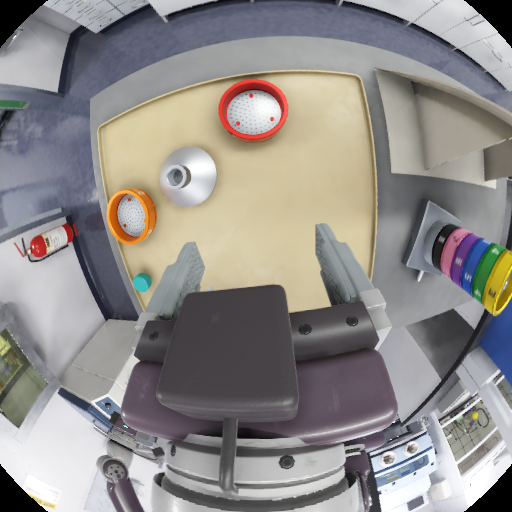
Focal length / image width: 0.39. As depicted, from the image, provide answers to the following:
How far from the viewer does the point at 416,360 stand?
2.414ft

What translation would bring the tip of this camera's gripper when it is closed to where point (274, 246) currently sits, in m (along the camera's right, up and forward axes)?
(0.028, 0.007, 0.148)

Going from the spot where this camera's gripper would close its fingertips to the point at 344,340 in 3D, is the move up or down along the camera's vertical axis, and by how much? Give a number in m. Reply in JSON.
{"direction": "down", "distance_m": 0.036}

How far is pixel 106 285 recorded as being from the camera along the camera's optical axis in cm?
133.0

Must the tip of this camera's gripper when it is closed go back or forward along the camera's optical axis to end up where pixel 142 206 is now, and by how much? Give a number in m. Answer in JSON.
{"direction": "forward", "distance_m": 0.098}

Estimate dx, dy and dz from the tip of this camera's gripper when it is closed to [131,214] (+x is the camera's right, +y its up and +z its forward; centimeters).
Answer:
(-20.8, 6.2, 12.4)

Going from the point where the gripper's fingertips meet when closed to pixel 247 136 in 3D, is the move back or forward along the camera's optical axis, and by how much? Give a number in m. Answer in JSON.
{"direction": "forward", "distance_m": 0.061}

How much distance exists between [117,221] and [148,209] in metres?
0.085

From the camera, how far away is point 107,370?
0.870 m

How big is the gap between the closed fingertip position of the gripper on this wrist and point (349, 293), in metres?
0.088

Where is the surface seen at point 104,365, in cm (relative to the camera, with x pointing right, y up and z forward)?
(-100.4, -72.6, 90.5)

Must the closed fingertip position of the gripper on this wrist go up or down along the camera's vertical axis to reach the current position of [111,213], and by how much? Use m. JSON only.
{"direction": "up", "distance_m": 0.064}

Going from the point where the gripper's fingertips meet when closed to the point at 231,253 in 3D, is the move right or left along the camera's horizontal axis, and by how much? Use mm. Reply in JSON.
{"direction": "left", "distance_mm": 39}

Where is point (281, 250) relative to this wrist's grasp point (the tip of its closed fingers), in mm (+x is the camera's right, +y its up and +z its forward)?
(39, 1, 150)

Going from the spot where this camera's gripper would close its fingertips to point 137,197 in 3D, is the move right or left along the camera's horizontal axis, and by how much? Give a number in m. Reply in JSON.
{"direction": "left", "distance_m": 0.176}

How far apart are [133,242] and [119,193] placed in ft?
0.271

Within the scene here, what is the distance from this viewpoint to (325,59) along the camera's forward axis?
0.617 ft

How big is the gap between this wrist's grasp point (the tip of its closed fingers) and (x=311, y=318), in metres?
0.097

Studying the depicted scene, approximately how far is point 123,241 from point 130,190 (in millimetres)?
86

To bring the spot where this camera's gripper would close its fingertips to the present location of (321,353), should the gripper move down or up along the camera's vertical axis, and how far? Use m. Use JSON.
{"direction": "down", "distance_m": 0.039}
